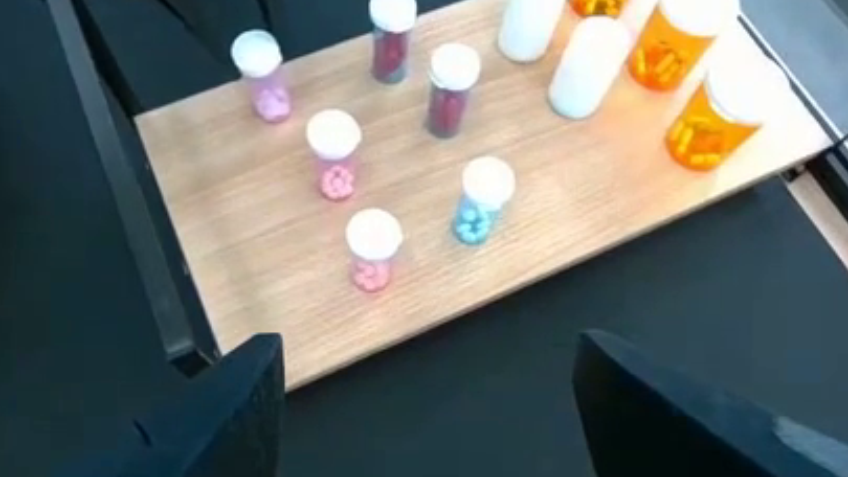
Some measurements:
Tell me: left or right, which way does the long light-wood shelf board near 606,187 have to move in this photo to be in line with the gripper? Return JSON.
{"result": "left"}
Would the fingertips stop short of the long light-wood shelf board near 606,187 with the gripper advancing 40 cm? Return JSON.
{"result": false}
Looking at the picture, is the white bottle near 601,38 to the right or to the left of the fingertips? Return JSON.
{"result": "right"}
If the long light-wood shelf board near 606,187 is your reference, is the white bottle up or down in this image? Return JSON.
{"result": "up"}
